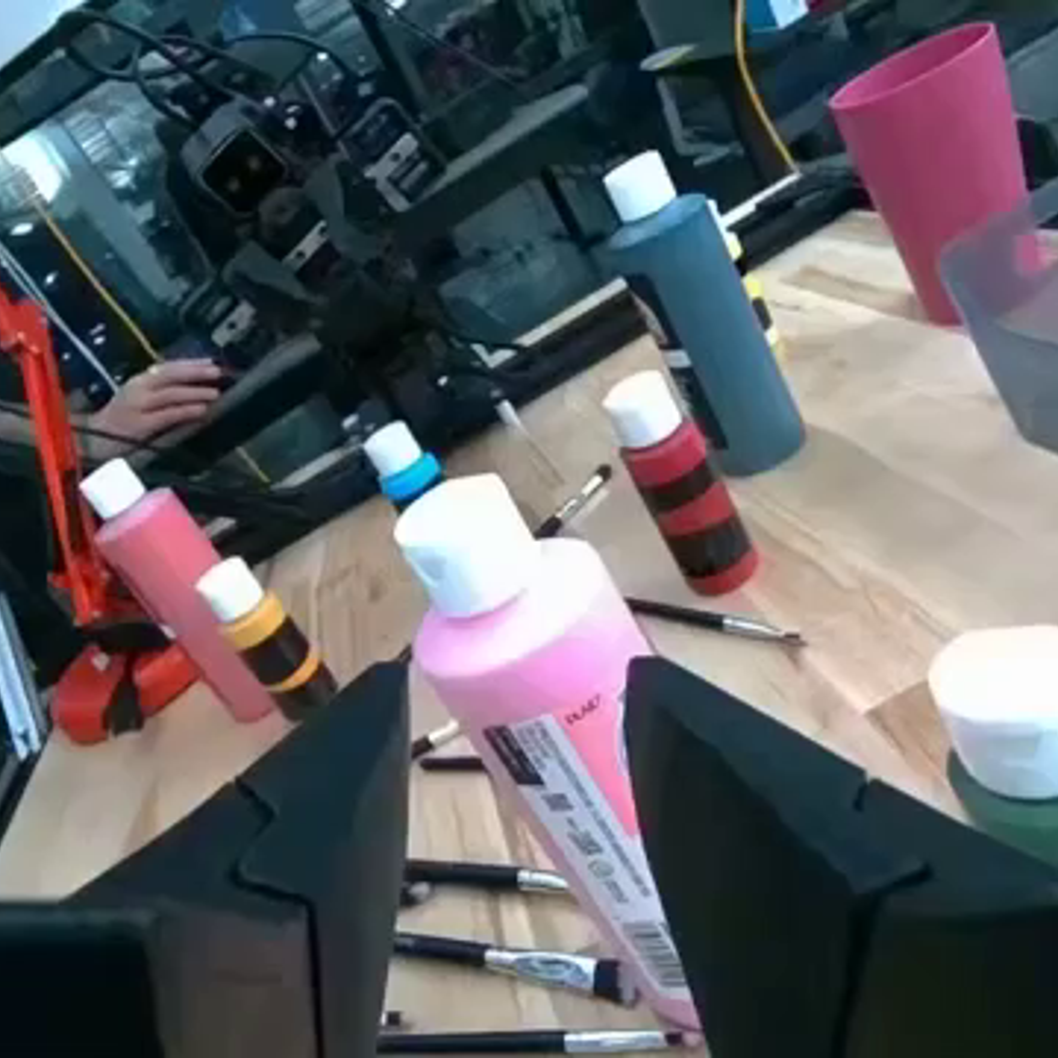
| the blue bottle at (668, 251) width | 1.8 in |
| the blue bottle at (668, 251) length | 6.6 in |
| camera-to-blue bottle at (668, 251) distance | 17.4 in |
